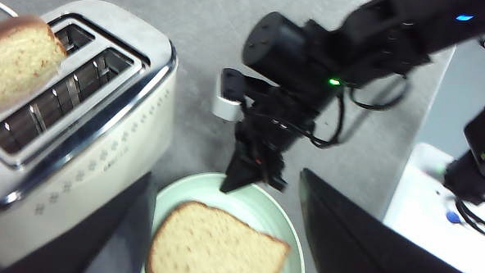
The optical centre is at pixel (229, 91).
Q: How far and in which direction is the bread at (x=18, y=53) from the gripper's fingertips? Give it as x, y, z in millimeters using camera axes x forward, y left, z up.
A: (214, 191, 64)
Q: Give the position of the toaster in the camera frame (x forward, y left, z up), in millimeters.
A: (299, 147, -56)
